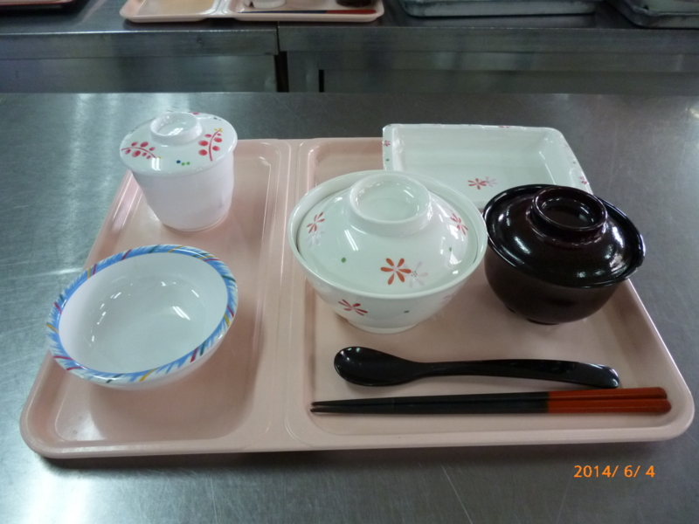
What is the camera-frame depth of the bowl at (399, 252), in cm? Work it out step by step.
Edges: (288, 241), (486, 241)
True size parallel to the image plane ≈ 13.7 cm
Size in the image = 486 − 288 = 198 px
Focal length ≈ 570 px
Depth = focal length × true size ÷ size in the image = 570 × 13.7 ÷ 198 = 39.4 cm
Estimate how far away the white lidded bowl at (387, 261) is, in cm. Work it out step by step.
Edges: (289, 241), (486, 241)
True size parallel to the image plane ≈ 13.7 cm
Size in the image = 486 − 289 = 197 px
Depth = focal length × true size ÷ size in the image = 570 × 13.7 ÷ 197 = 39.6 cm
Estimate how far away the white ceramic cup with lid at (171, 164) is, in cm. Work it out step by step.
Edges: (179, 111), (179, 230)
True size parallel to the image plane ≈ 9.8 cm
Size in the image = 230 − 111 = 119 px
Depth = focal length × true size ÷ size in the image = 570 × 9.8 ÷ 119 = 46.9 cm
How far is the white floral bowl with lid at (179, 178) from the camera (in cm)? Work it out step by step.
Edges: (179, 111), (179, 230)
True size parallel to the image plane ≈ 9.8 cm
Size in the image = 230 − 111 = 119 px
Depth = focal length × true size ÷ size in the image = 570 × 9.8 ÷ 119 = 46.9 cm
